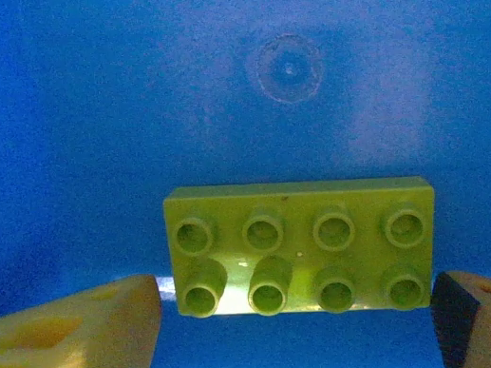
[request] I wonder which is closer to the gripper fingertips, the blue container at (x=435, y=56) or the lime green lego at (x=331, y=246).
[reply] the lime green lego
